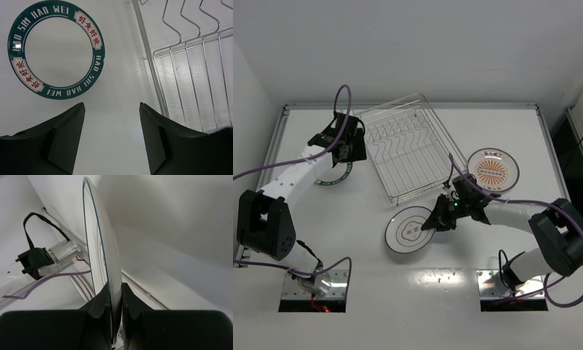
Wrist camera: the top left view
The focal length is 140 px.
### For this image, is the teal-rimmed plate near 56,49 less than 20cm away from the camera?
nope

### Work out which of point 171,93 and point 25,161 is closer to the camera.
point 25,161

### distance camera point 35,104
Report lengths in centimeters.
29.5

